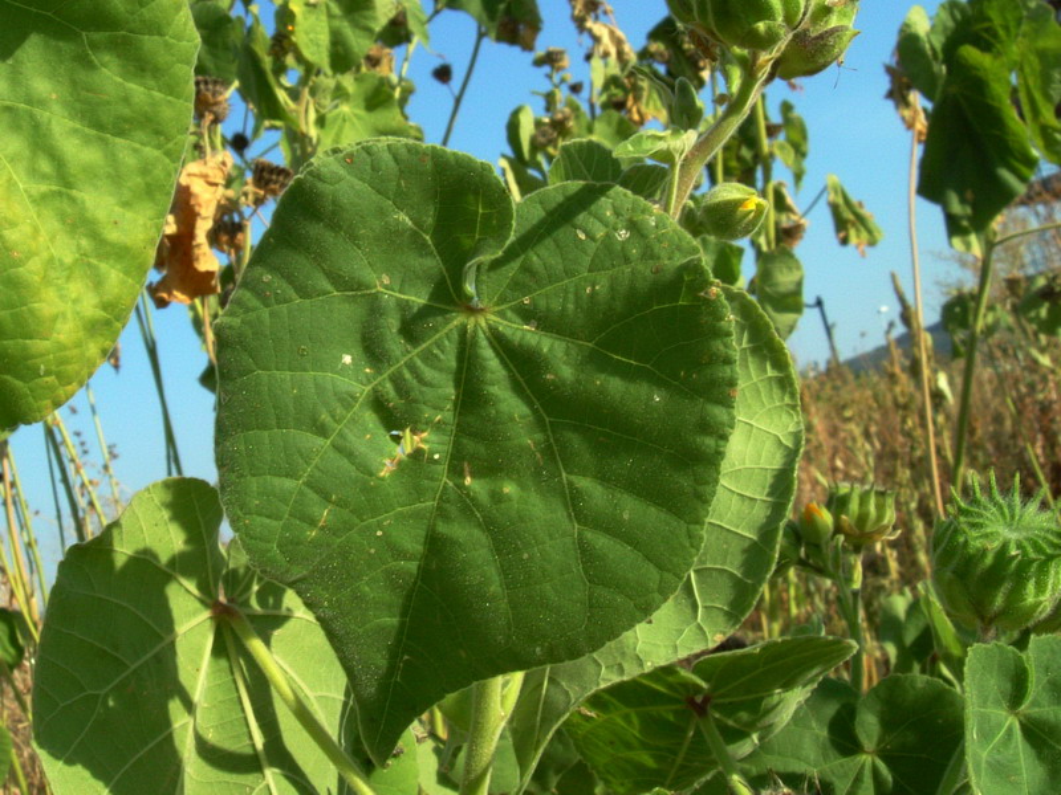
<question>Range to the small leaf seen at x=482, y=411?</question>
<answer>311 mm.</answer>
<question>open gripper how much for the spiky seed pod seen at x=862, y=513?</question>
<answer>22 mm.</answer>
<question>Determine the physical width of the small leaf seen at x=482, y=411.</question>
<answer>104 mm.</answer>
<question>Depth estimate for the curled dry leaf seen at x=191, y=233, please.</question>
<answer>444 mm.</answer>
